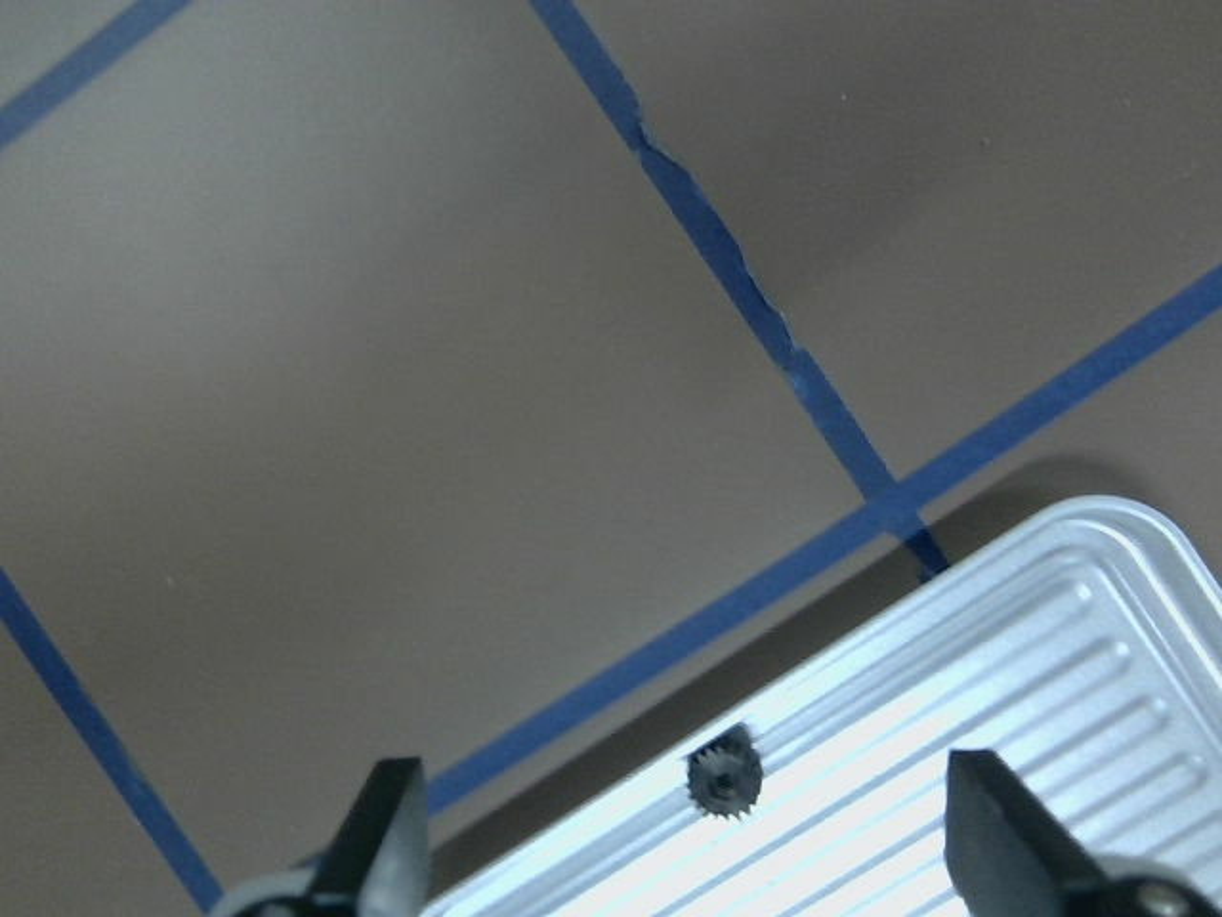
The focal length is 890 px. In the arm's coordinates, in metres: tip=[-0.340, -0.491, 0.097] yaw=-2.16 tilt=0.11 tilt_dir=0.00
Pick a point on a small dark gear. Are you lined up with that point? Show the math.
Small dark gear: pixel (722, 768)
Where the gripper would land: (677, 647)
Error right in the picture ≈ 0.013 m
Error up in the picture ≈ -0.031 m
Picture right, in the arm's axes = (cos(yaw), sin(yaw)) = (cos(-2.16), sin(-2.16)) = (-0.556, -0.831)
Picture up, in the arm's axes = (-sin(yaw), cos(yaw)) = (0.831, -0.556)
Move = error right × picture right + error up × picture up = 0.013 × (-0.556, -0.831) + (-0.031) × (0.831, -0.556) = (-0.033, 0.006) m
Goal = tip + move = (-0.340, -0.491) + (-0.033, 0.006) = (-0.373, -0.485) m
Distance to move = √((-0.033)² + 0.006²) = 0.034 m
Lined up (within 0.02 m)? 0.034 ≥ 0.02, so no
